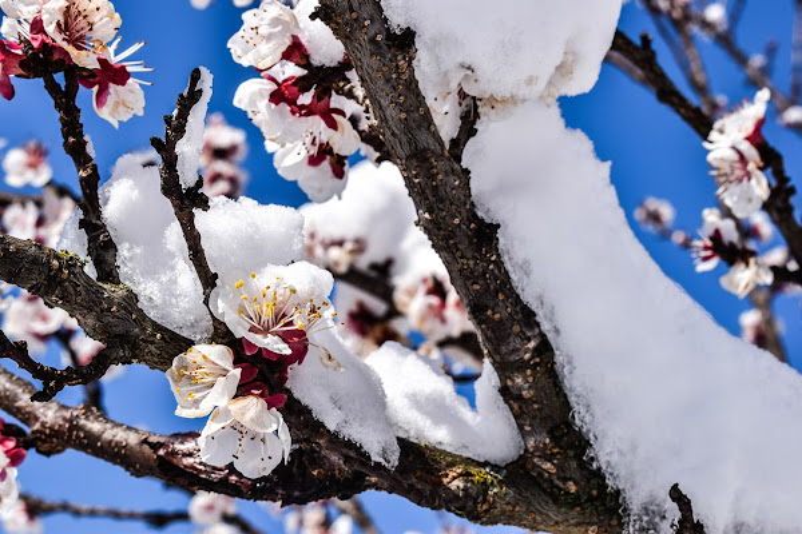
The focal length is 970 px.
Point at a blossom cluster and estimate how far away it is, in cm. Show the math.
Position in the image: (237, 385)
Edges: (215, 465), (293, 264)
Size in pixels = √((293 − 215)² + (465 − 264)²) = 216 px
Real size ≈ 5.0 cm
Depth = focal length × real size ÷ size in pixels = 970 × 5.0 ÷ 216 = 22.5 cm
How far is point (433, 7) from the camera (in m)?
0.242
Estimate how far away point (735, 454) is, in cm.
25.6
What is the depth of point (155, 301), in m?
0.235
